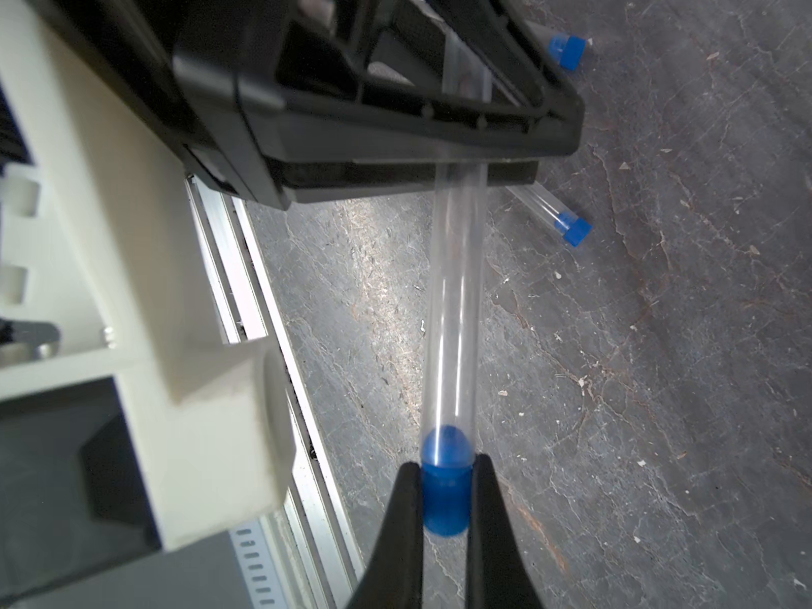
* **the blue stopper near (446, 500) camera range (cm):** 8.5
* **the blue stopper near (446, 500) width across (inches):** 0.5
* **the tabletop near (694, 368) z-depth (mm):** 221
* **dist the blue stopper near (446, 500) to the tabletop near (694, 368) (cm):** 21.5
